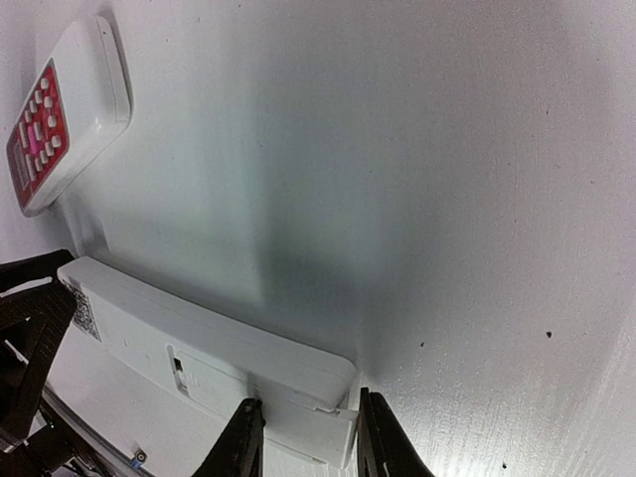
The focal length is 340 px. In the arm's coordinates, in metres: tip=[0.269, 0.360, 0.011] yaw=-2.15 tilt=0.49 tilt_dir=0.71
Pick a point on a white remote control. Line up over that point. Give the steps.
White remote control: pixel (76, 109)
Spot straight below the gripper: (308, 413)
Offset right in the image ≈ -0.094 m
Offset up in the image ≈ 0.094 m
Image right, in the arm's axes = (cos(yaw), sin(yaw)) = (cos(-2.15), sin(-2.15)) = (-0.547, -0.837)
Image up, in the arm's axes = (-sin(yaw), cos(yaw)) = (0.837, -0.547)
Move = offset right × image right + offset up × image up = -0.094 × (-0.547, -0.837) + 0.094 × (0.837, -0.547) = (0.130, 0.027) m
Goal = tip + move = (0.269, 0.360) + (0.130, 0.027) = (0.399, 0.387) m
Distance to move = √(0.130² + 0.027²) = 0.133 m
Lined up before the move (within 0.02 m)? 0.133 ≥ 0.02, so no
